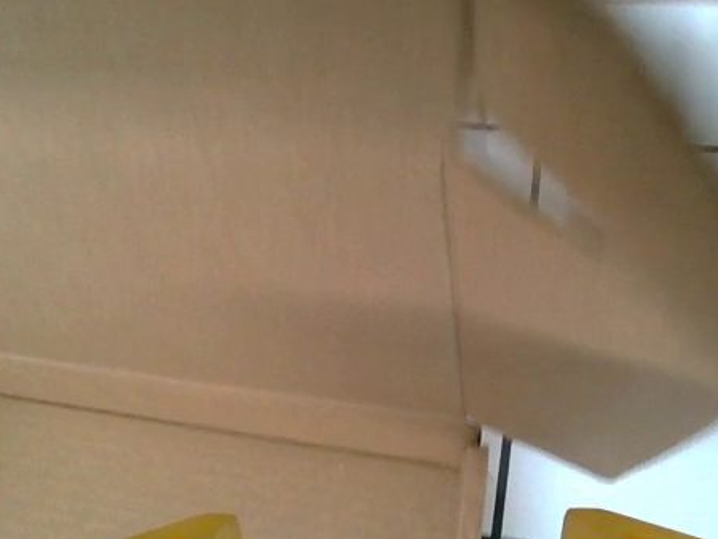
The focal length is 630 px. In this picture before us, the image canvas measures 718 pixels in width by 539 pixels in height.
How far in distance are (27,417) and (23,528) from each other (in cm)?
5.1

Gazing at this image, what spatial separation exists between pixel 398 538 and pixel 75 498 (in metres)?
0.142

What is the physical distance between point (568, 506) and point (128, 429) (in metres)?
0.193

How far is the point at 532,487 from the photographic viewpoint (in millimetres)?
243

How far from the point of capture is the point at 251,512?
25.7 centimetres

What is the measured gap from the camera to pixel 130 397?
0.862ft

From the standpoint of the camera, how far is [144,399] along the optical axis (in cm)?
26.1

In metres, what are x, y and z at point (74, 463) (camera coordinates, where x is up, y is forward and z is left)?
(-0.087, 0.280, 0.127)

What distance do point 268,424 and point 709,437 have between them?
0.177 metres

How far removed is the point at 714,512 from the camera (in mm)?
228

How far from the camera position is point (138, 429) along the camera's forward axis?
28.3cm

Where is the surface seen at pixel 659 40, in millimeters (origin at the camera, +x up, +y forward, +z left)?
(124, 340, -163)

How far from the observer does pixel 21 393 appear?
290mm

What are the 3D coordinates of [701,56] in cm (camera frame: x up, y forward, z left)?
(11.3, 33.1, -18.1)

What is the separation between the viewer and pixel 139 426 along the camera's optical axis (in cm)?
28.4

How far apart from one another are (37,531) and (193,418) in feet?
0.277

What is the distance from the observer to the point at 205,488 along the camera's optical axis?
26.5 centimetres

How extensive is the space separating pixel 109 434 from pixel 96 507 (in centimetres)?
3.2
